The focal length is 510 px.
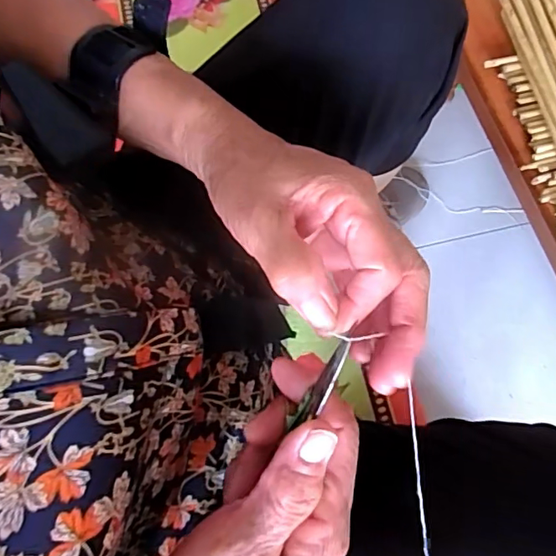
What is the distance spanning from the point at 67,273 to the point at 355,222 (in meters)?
0.125

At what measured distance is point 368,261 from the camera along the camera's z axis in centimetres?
23.8

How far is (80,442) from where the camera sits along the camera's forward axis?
0.232 meters

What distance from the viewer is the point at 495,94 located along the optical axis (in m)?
0.492

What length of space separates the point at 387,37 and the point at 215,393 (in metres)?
0.246

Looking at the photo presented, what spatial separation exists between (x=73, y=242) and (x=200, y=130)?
0.083 metres

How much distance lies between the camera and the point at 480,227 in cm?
69.6

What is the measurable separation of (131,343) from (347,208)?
111 millimetres

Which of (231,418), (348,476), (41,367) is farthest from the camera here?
(231,418)

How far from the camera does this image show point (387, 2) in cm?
29.8

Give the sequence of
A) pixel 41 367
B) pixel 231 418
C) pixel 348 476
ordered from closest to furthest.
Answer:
pixel 41 367
pixel 348 476
pixel 231 418

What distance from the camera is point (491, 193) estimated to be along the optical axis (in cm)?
69.9

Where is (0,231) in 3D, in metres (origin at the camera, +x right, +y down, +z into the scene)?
(-0.110, -0.023, 0.230)

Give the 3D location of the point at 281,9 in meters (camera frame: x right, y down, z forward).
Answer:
(0.002, -0.180, 0.319)

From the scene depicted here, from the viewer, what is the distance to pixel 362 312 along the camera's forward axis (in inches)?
9.54

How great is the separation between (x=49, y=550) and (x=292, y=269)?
132 mm

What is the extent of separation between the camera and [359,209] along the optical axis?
239 millimetres

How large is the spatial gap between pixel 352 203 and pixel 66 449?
0.151 meters

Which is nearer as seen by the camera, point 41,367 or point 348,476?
point 41,367

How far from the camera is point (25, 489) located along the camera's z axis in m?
0.225

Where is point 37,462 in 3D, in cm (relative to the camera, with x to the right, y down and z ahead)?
(-8.7, 6.4, 22.7)
